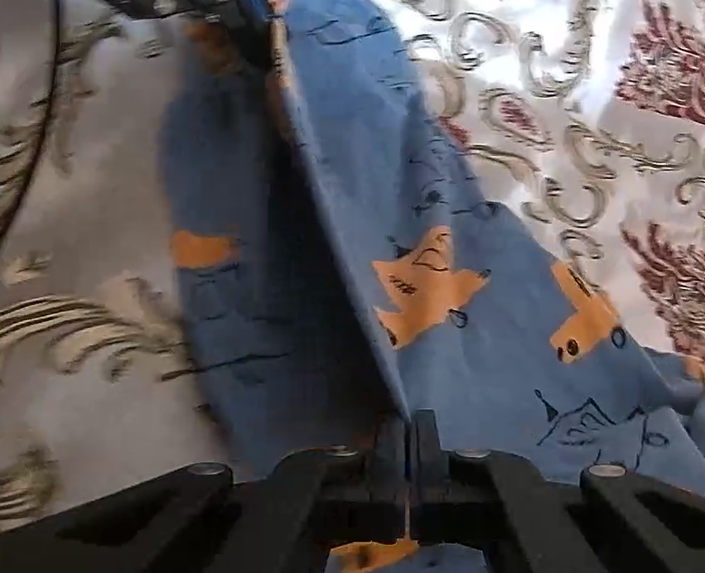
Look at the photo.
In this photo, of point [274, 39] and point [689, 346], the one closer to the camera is point [274, 39].
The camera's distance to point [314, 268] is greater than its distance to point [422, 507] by 13.0 cm.
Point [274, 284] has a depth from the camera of 21.1 cm.
